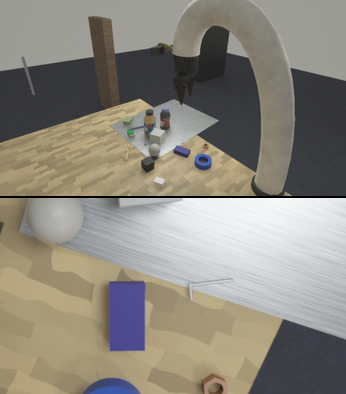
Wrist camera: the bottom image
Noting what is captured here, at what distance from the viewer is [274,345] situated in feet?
4.209

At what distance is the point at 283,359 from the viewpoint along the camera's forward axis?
1295mm

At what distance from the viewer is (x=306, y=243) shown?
14.44 inches

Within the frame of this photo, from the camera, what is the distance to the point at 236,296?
36.7cm

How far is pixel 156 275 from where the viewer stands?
354mm

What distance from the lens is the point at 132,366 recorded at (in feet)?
1.206

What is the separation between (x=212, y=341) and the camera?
373 millimetres

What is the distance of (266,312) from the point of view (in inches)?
14.69

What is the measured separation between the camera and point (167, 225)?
13.71 inches
